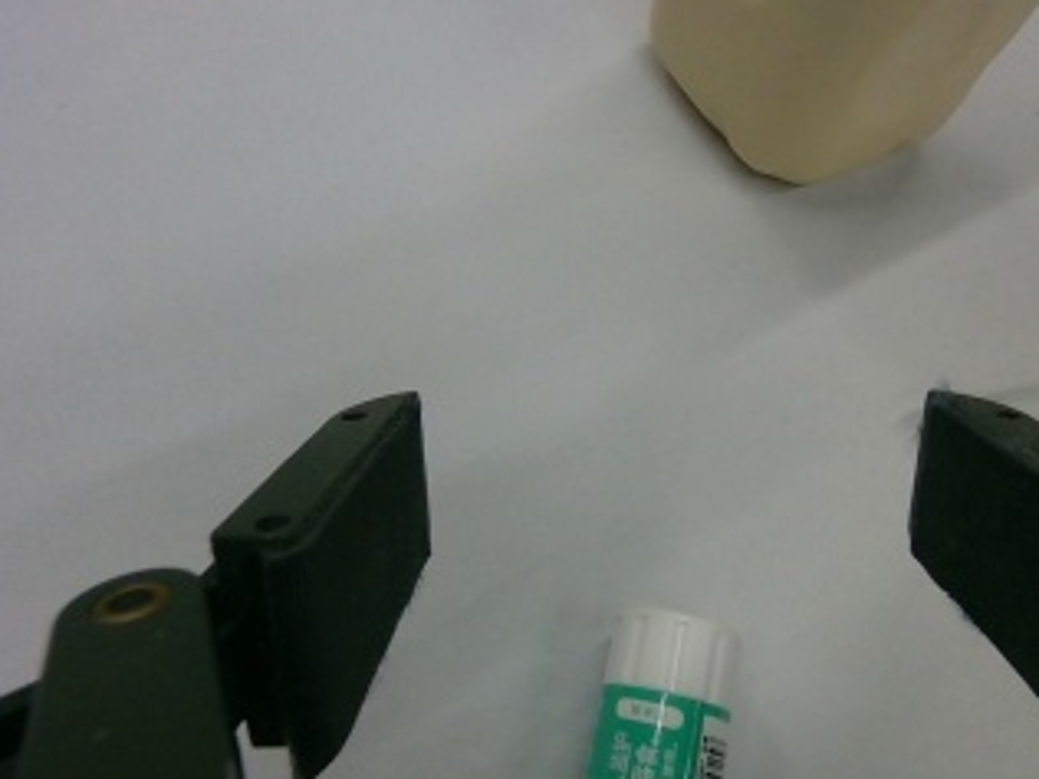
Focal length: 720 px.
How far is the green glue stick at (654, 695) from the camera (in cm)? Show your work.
Real span ≈ 2.1 cm
Endpoints: (607, 691), (725, 703)
Span in pixels = √((725 − 607)² + (703 − 691)²) = 119 px
Depth = focal length × real span / span in pixels = 720 × 2.1 / 119 = 12.7 cm
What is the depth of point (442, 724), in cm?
14.0
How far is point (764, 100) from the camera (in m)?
0.193
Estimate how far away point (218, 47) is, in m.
0.208
